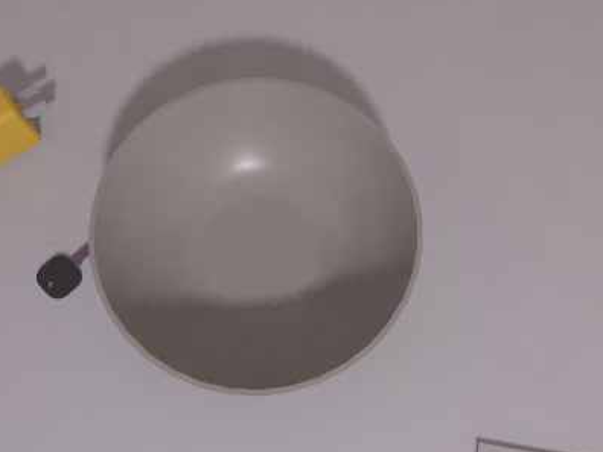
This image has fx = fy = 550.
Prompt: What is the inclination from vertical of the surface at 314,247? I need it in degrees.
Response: Approx. 88 deg

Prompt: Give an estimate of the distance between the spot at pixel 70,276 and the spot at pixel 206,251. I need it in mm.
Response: Approx. 84 mm

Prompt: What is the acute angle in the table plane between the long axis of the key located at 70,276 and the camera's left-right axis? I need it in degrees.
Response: Approx. 45 deg

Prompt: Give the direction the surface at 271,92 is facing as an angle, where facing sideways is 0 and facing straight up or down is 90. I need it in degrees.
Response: Approx. 21 deg

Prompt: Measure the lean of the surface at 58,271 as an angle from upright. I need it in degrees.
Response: Approx. 90 deg

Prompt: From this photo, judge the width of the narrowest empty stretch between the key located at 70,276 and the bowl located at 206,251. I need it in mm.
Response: Approx. 31 mm

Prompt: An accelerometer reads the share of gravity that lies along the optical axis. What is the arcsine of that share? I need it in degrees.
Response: Approx. 71 deg

